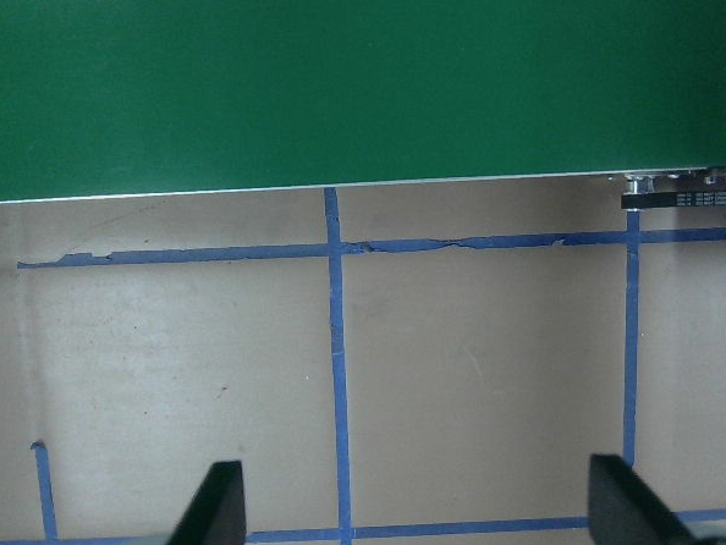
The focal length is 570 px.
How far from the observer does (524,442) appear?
1.547ft

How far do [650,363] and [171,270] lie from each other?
39.5cm

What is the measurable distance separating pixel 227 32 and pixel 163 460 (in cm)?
33.7

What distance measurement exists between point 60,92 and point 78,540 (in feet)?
1.197

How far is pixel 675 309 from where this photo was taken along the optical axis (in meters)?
0.457

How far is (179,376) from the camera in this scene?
464mm

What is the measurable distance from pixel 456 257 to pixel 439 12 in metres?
0.181

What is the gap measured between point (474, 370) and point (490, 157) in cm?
18.2

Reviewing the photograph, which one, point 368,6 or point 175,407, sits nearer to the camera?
point 368,6

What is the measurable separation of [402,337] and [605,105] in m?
0.225

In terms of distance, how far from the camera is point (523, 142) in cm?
36.7

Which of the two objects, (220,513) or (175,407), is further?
(175,407)

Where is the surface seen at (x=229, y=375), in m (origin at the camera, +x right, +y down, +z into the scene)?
(-0.109, 0.084, 0.464)

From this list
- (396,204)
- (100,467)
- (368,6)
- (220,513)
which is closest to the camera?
(220,513)

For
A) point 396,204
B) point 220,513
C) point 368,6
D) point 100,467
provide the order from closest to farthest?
1. point 220,513
2. point 368,6
3. point 396,204
4. point 100,467

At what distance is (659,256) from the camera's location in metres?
0.451

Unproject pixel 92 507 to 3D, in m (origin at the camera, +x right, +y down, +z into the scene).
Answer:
(-0.226, 0.197, 0.479)

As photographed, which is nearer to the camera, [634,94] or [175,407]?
[634,94]

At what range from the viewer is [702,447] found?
0.473 meters

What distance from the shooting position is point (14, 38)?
0.359 metres

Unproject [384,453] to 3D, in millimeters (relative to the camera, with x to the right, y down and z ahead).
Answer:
(18, 150, 473)

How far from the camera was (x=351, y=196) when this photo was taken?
444mm

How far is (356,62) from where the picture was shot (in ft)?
1.185
